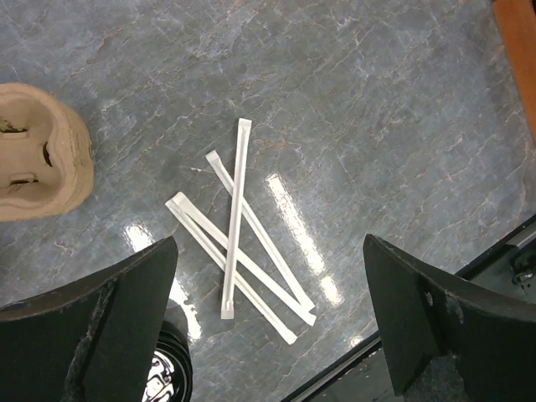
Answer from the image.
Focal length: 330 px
Compared with the jaws, the round black lid located at x=167, y=373 is off to the left.
The z-distance from the camera to the round black lid located at x=167, y=373 is 0.329 metres.
Looking down the gripper's axis, the fingertips are behind the pulp cup carrier located at x=42, y=163 by 0.132 metres.
For alignment with the wrapped straws located at x=235, y=224, the direction of travel is left.
